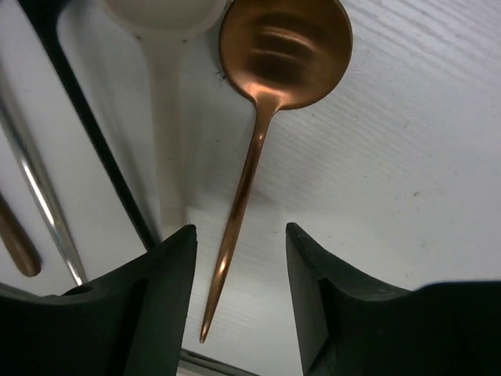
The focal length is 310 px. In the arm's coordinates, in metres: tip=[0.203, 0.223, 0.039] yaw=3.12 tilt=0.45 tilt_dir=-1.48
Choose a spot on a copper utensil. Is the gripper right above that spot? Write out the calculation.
Copper utensil: at (18, 243)
Going straight down, the gripper lands at: (243, 216)
Gap right in the picture ≈ -0.130 m
Gap up in the picture ≈ -0.019 m
Picture right, in the arm's axes = (cos(yaw), sin(yaw)) = (cos(3.12), sin(3.12)) = (-1.000, 0.022)
Picture up, in the arm's axes = (-sin(yaw), cos(yaw)) = (-0.022, -1.000)
Move = gap right × picture right + gap up × picture up = -0.130 × (-1.000, 0.022) + (-0.019) × (-0.022, -1.000) = (0.130, 0.016) m
New position = tip + move = (0.203, 0.223) + (0.130, 0.016) = (0.333, 0.239) m
Distance to move = √(0.130² + 0.016²) = 0.131 m
Lined up (within 0.02 m)? 0.131 ≥ 0.02, so no
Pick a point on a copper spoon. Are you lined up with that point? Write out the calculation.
Copper spoon: at (286, 48)
Going straight down, the gripper lands at: (243, 216)
Gap right in the picture ≈ 0.019 m
Gap up in the picture ≈ 0.079 m
Picture right, in the arm's axes = (cos(yaw), sin(yaw)) = (cos(3.12), sin(3.12)) = (-1.000, 0.022)
Picture up, in the arm's axes = (-sin(yaw), cos(yaw)) = (-0.022, -1.000)
Move = gap right × picture right + gap up × picture up = 0.019 × (-1.000, 0.022) + 0.079 × (-0.022, -1.000) = (-0.021, -0.079) m
New position = tip + move = (0.203, 0.223) + (-0.021, -0.079) = (0.182, 0.144) m
Distance to move = √((-0.021)² + (-0.079)²) = 0.082 m
Lined up (within 0.02 m)? 0.082 ≥ 0.02, so no
